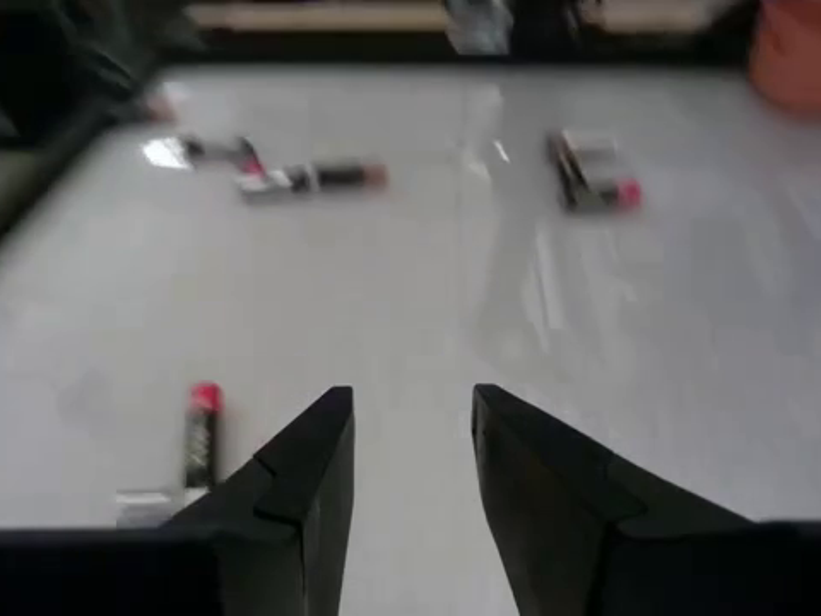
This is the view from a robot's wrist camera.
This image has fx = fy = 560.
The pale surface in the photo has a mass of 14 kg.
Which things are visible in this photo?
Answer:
In view are a pale, shiny surface, several small dark objects with reddish or pinkish parts, a reddish-orange object partly cut off by the frame, and two black gripper fingers.
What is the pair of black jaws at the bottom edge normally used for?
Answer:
Grasping and holding objects.
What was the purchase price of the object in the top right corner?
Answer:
The photo does not show what that object cost, so its price cannot be determined.
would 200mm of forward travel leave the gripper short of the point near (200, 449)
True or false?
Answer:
False.
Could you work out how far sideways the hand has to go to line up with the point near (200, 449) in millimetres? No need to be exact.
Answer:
left: 80
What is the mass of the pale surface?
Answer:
14 kg.
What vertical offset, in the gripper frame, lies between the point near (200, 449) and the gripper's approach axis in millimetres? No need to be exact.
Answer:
down: 77
